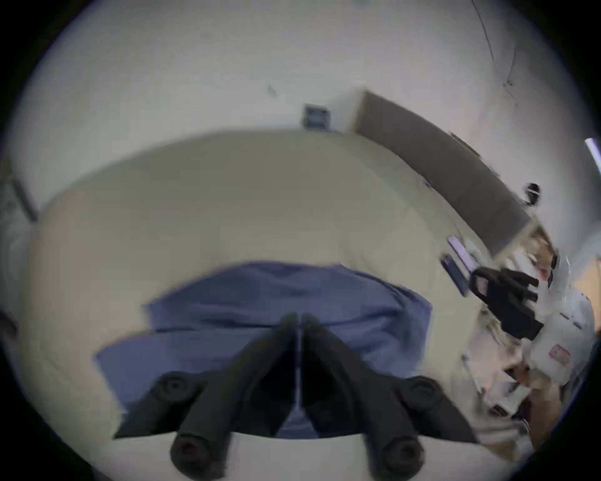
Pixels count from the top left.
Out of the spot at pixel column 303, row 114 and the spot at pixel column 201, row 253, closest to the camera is the spot at pixel column 201, row 253.
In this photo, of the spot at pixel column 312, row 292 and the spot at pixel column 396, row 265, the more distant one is the spot at pixel column 396, row 265.
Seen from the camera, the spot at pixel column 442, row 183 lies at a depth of 666 mm.
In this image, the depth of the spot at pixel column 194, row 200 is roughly 379 mm.
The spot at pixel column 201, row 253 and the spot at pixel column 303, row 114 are 938 mm apart.
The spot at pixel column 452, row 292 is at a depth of 360 mm.
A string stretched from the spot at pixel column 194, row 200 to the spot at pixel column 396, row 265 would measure 511 mm.
